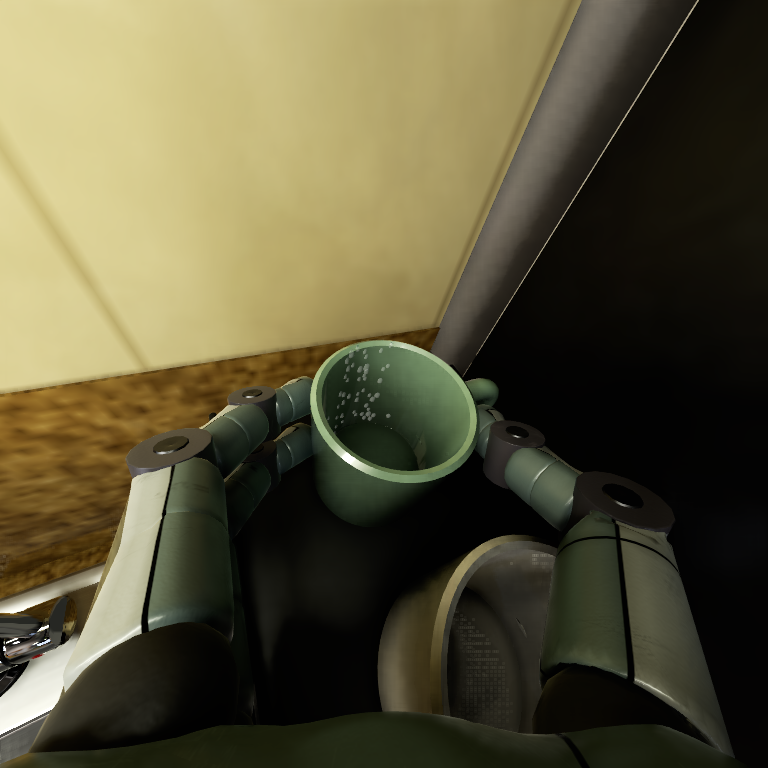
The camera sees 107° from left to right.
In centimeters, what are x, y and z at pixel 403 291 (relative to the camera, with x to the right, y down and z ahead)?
(1.4, -6.4, 19.7)

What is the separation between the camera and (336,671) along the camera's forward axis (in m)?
0.110

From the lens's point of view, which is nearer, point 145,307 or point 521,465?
point 521,465

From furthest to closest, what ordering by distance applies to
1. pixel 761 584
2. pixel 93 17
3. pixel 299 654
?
1. pixel 761 584
2. pixel 299 654
3. pixel 93 17

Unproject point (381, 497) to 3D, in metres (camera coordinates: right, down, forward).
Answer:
(-0.001, 0.041, 0.103)

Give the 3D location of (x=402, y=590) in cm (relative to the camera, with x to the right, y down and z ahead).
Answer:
(0.9, 9.6, 13.1)

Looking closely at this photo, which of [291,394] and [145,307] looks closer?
[291,394]

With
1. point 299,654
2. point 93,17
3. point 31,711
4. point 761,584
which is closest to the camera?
point 93,17

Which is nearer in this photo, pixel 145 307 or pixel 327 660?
pixel 327 660

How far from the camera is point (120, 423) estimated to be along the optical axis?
0.180 m

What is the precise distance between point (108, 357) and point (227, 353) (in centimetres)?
5.4

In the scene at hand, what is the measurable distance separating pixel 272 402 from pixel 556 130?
209mm

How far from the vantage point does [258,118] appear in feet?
0.339

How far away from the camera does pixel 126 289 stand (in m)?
0.127

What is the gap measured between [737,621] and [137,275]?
332 mm

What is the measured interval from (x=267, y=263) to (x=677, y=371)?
214 mm

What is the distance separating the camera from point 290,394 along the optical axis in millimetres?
108

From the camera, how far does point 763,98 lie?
10.6 cm

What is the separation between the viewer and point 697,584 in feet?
0.503

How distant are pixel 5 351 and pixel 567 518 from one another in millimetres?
230

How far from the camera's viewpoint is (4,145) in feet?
0.280

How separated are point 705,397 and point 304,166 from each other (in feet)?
0.698

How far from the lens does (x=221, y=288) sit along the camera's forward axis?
0.473 feet
